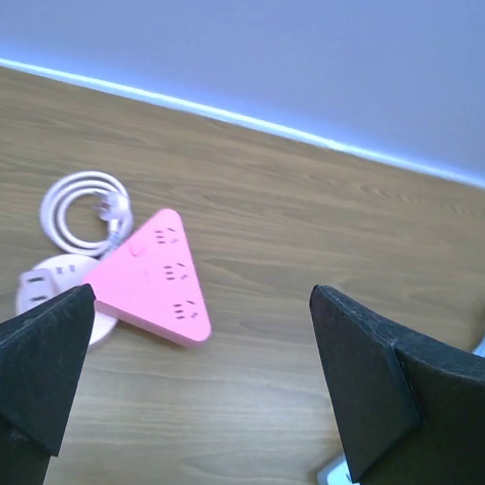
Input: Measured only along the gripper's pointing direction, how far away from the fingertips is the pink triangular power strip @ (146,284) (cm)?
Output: 14.2
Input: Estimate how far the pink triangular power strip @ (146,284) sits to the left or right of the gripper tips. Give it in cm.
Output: left 6.5
